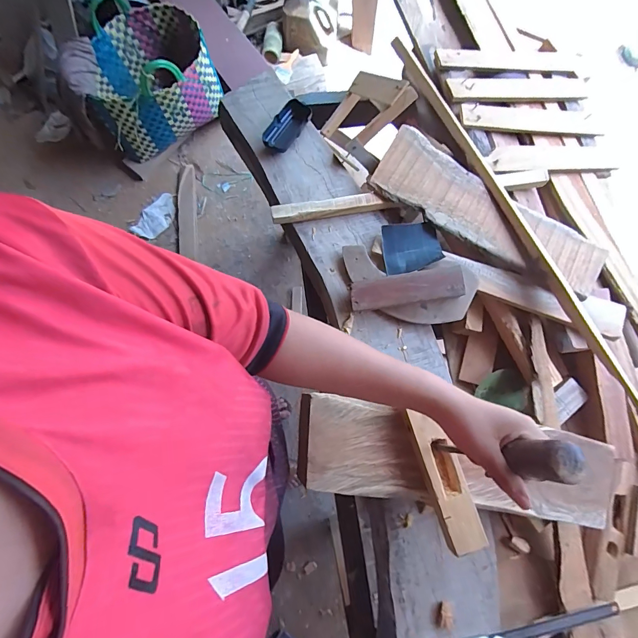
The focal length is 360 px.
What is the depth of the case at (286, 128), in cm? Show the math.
Edges: (303, 103), (270, 149)
Actual size ~ 10.7 cm
Size in the image = sqrt((303 - 270)**2 + (149 - 103)**2) = 57 px
Distance = focal length * actual size / size in the image = 360 * 10.7 / 57 = 67.6 cm
